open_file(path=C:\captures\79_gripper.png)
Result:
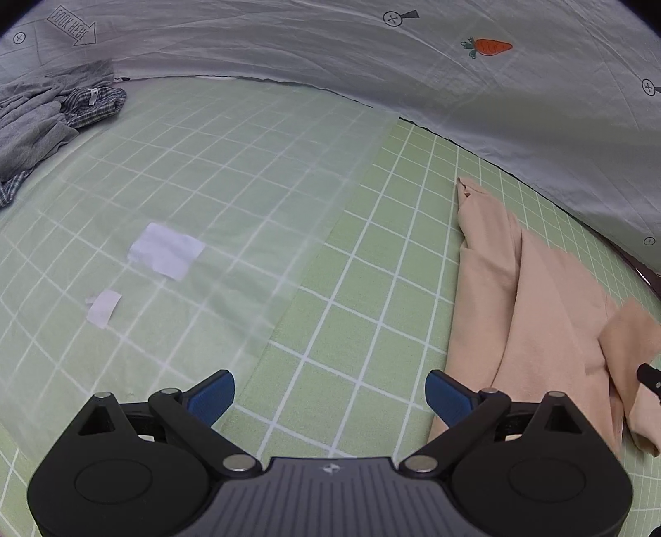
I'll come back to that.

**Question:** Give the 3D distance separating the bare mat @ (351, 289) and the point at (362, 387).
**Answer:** Somewhere around 7.3 centimeters.

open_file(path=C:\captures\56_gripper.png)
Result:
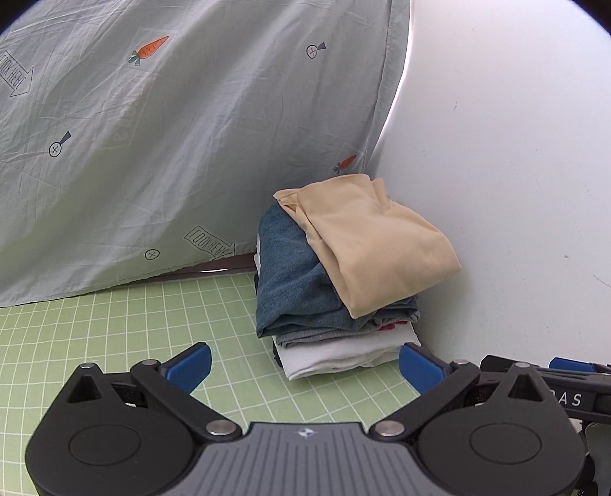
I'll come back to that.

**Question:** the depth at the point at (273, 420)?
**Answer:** Maybe 34.8 centimeters.

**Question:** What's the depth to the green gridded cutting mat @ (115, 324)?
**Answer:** Close to 42.4 centimeters.

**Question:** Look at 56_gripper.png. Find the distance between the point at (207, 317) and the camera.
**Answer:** 49.5 centimeters, roughly.

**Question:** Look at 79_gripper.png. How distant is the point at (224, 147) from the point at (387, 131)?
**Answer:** Best guess: 22.1 centimeters.

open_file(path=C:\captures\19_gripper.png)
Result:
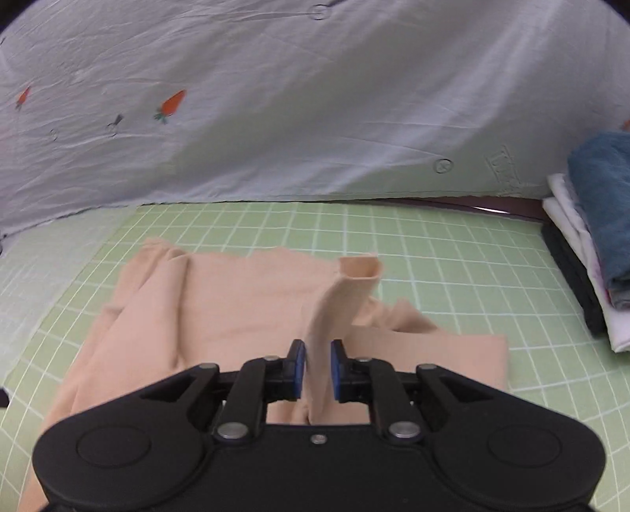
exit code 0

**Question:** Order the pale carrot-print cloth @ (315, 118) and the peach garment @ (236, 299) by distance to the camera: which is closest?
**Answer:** The peach garment is closer.

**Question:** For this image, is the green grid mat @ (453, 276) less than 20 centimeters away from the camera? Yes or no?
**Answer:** no

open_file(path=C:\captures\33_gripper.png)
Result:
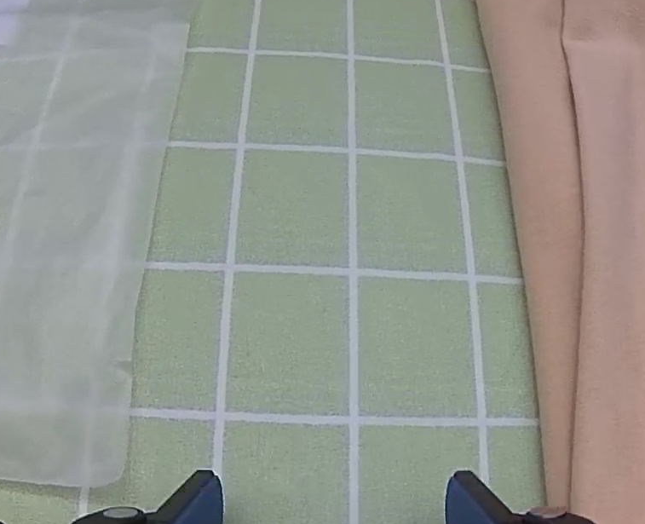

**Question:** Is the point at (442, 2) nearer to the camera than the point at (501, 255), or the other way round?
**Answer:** Should be the point at (501, 255).

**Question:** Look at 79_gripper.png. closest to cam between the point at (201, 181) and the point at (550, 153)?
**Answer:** The point at (201, 181) is closer.

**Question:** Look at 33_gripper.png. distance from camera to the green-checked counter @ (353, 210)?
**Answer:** Close to 21.0 centimeters.

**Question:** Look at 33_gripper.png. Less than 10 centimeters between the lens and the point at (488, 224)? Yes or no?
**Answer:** no

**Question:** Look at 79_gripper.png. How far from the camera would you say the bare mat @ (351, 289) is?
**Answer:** I'd say 22.8 centimeters.

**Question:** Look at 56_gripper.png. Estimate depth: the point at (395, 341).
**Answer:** About 41.4 centimeters from the camera.

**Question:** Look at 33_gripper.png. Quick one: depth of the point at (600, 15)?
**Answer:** Roughly 24.3 centimeters from the viewpoint.

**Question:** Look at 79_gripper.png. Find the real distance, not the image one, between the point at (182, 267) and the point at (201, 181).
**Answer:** About 10.2 centimeters, straight-line.

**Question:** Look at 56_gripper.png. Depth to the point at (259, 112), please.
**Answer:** I'd say 41.8 centimeters.

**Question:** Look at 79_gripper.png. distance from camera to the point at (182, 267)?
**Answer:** I'd estimate 20.9 centimeters.

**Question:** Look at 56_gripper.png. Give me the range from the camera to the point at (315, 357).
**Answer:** Its depth is about 38.2 centimeters.

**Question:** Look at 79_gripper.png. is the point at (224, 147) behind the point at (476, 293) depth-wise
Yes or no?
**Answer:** yes

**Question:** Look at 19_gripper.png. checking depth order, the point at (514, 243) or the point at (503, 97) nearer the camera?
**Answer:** The point at (503, 97) sits closer.

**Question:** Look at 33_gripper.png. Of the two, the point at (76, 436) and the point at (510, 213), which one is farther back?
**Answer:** The point at (510, 213) sits farther back.

